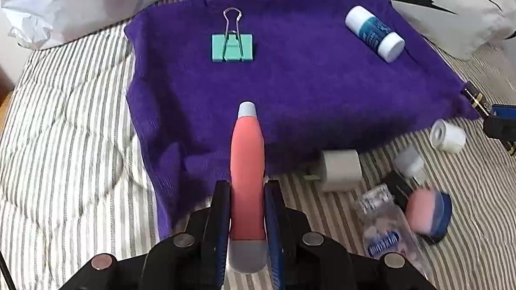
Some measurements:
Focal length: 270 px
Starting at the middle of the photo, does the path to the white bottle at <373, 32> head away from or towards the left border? away from
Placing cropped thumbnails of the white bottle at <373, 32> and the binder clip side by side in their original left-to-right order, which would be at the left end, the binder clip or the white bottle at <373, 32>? the binder clip
